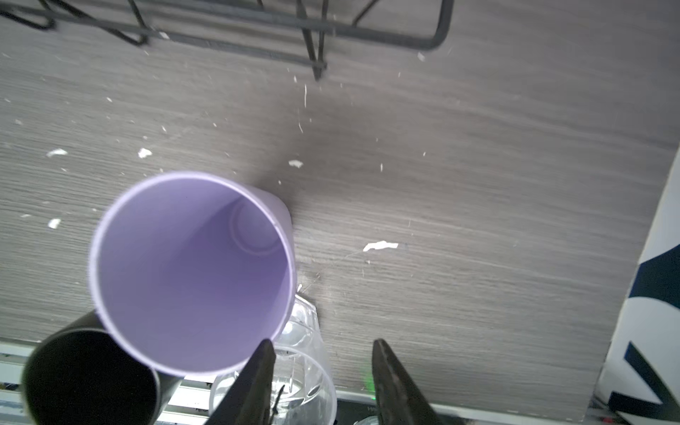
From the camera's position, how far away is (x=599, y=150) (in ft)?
0.769

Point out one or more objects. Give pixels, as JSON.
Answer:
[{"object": "lilac tumbler", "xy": [191, 272]}]

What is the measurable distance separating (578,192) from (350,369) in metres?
0.289

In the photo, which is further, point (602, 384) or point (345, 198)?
point (602, 384)

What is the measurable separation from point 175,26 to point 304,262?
0.736 ft

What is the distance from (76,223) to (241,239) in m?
0.154

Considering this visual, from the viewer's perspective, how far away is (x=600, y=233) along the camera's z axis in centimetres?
24.7

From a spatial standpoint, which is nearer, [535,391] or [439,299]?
[439,299]

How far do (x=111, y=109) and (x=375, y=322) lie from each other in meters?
0.311

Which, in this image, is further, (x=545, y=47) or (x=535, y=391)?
(x=535, y=391)

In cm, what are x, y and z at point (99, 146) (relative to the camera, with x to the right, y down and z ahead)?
(-20.2, -5.8, 21.3)

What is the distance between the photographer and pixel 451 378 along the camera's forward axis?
0.856ft

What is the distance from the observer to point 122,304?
10.9 centimetres

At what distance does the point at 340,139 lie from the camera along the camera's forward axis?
0.222 meters

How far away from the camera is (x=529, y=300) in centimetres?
25.3

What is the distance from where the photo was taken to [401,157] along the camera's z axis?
22.7 cm

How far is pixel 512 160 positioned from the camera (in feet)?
0.762

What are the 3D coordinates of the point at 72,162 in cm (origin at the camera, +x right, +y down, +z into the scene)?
(-22.7, -4.4, 21.4)
